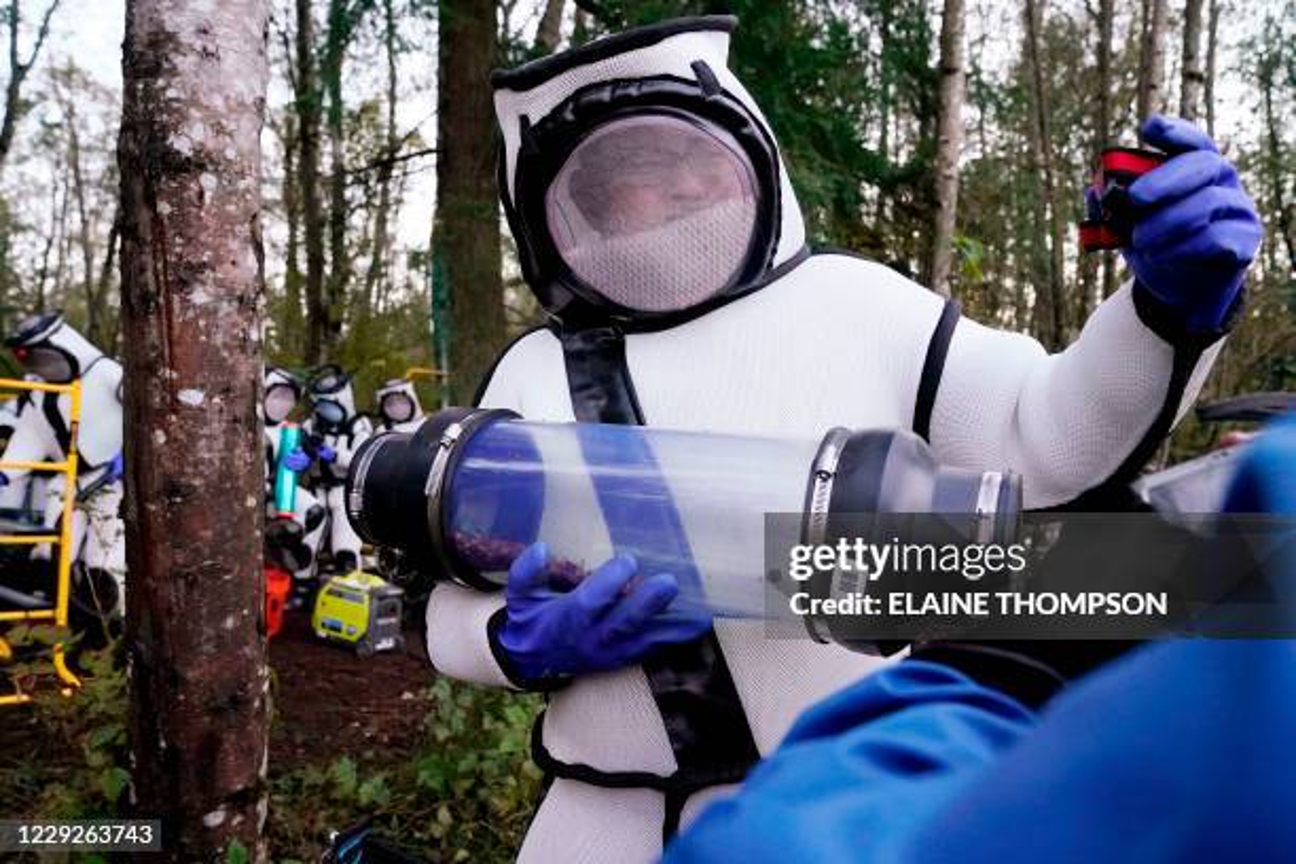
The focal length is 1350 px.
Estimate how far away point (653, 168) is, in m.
1.341
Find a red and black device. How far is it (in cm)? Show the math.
Pixel: (1114, 195)
Endpoints: (1091, 250), (1134, 147)
Apparent span = √((1134 − 1091)² + (250 − 147)²) = 112 px
Real span ≈ 8.7 cm
Depth = focal length × real span ÷ apparent span = 1350 × 8.7 ÷ 112 = 104.9 cm
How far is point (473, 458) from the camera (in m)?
1.220
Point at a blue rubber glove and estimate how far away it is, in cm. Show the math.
Pixel: (587, 617)
Endpoints: (505, 621), (708, 621)
Apparent span = 708 − 505 = 203 px
Real span ≈ 17.8 cm
Depth = focal length × real span ÷ apparent span = 1350 × 17.8 ÷ 203 = 118.4 cm
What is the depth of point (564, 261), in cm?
139.1
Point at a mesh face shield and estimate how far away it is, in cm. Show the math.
Pixel: (655, 210)
Endpoints: (547, 219), (759, 204)
Apparent span = √((759 − 547)² + (219 − 204)²) = 213 px
Real span ≈ 21.1 cm
Depth = focal length × real span ÷ apparent span = 1350 × 21.1 ÷ 213 = 133.7 cm
